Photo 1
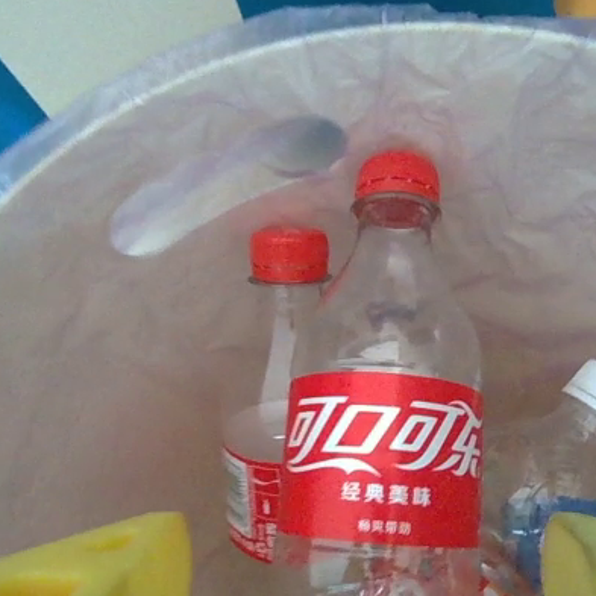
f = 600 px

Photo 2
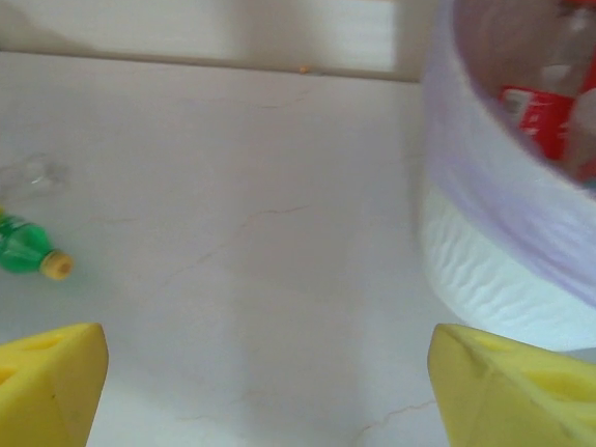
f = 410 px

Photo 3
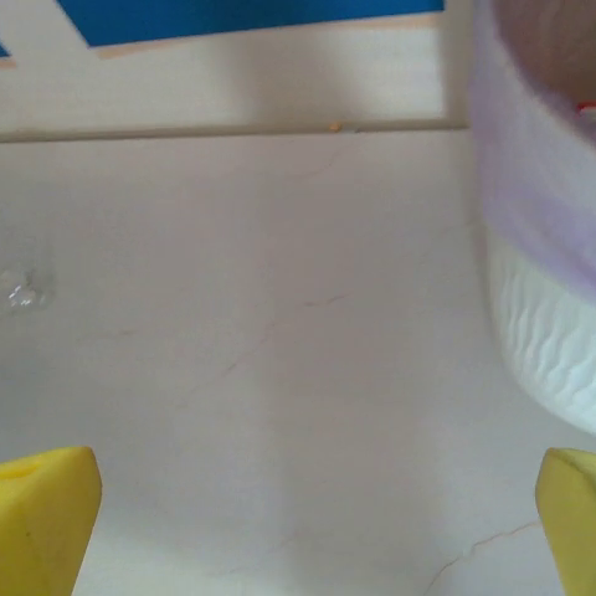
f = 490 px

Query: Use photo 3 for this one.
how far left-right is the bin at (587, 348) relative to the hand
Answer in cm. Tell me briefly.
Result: It comes to 13.7 centimetres to the right.
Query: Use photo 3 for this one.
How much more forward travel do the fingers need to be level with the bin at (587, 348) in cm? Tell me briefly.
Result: Looks like 14.0 centimetres.
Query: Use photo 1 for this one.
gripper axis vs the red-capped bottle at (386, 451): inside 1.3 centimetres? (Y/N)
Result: N
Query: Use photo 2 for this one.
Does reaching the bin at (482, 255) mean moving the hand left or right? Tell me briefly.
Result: Right for the bin at (482, 255).
